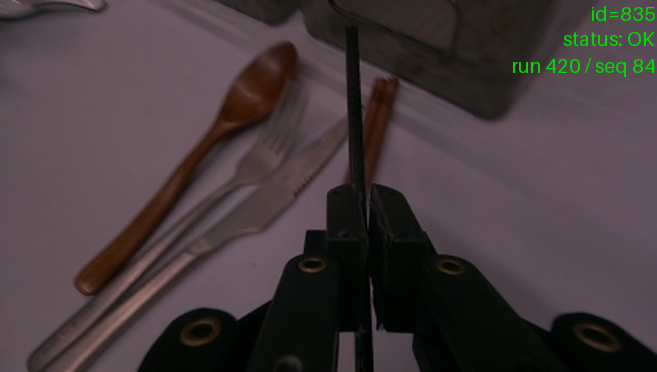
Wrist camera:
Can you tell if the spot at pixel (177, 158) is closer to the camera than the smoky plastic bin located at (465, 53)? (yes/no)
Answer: No.
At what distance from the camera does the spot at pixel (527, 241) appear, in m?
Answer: 0.150m.
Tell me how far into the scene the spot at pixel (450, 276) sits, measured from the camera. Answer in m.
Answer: 0.065m.
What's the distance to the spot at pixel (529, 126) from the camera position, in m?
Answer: 0.180m.
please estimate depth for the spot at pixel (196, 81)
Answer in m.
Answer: 0.243m.
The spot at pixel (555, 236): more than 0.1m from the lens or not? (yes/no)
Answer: Yes.
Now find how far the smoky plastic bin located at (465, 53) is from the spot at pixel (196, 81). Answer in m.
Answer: 0.181m.
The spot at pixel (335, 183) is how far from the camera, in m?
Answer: 0.181m.
